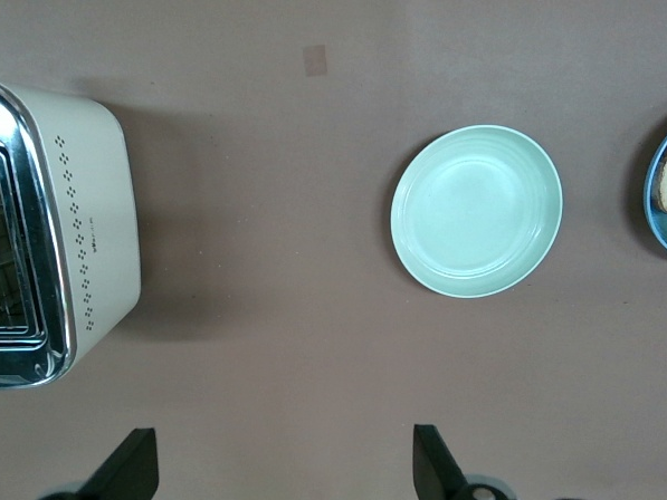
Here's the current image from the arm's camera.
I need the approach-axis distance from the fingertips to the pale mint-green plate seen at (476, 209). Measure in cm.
35.5 centimeters.
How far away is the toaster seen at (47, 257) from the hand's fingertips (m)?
0.268 meters.
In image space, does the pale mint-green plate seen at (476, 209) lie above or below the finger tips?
Above.
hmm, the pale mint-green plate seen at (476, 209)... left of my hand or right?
Right.
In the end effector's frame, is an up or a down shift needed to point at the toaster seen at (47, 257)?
Up.
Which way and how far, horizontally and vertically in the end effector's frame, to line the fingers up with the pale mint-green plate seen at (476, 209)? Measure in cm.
Right 19.9 centimeters, up 10.6 centimeters.
